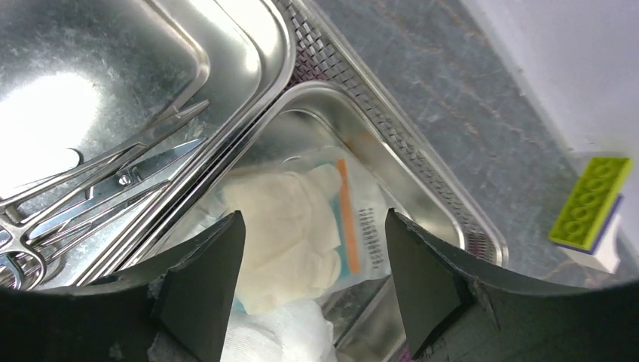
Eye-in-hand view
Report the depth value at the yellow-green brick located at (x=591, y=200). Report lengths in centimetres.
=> Approx. 30.9 cm.
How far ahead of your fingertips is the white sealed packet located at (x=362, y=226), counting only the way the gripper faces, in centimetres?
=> Approx. 3.6 cm.
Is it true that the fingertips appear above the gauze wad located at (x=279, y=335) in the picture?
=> Yes.
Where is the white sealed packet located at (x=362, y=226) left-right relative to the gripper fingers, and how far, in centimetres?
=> 3.2 cm right.
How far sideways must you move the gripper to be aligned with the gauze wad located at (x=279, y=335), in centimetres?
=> 2.2 cm left.
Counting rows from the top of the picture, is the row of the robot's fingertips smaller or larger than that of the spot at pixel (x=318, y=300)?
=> Smaller.
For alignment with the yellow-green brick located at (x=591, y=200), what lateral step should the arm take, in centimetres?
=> 26.4 cm right.
